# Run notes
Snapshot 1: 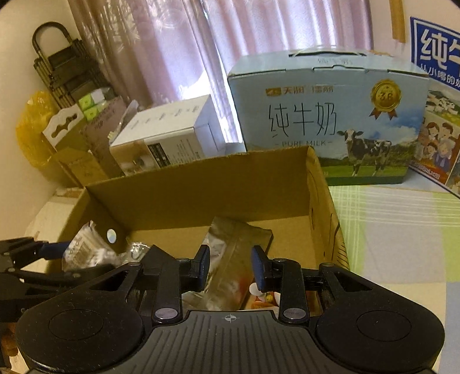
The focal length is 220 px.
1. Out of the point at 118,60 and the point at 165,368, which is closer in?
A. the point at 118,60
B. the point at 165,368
B.
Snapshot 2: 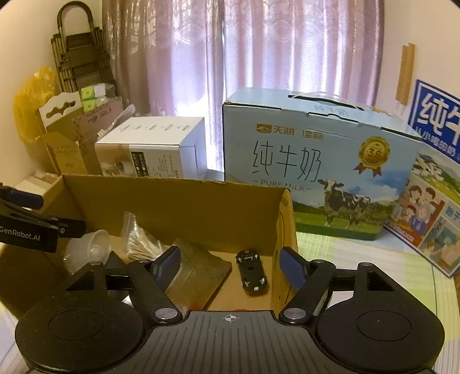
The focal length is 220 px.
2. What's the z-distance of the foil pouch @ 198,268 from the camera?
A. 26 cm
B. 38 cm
A.
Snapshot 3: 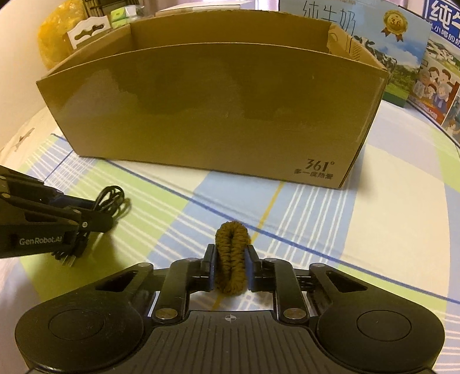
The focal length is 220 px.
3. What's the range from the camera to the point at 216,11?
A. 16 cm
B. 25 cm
B.
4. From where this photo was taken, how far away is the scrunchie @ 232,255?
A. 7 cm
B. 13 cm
B.
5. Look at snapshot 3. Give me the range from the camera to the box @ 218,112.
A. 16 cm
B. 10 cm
A.
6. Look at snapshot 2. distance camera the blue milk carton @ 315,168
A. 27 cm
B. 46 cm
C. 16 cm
A.
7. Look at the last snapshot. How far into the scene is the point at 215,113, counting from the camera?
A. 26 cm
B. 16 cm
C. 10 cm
B.
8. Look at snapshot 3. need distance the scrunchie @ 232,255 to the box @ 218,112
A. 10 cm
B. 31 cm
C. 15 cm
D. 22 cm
A.
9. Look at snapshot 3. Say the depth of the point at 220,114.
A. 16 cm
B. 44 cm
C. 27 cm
A.
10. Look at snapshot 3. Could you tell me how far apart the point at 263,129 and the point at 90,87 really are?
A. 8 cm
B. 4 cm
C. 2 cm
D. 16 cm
D.
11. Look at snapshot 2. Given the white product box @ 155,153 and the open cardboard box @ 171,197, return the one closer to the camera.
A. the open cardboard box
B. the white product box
A.
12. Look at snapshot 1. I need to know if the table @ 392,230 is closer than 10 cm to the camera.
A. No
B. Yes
A.
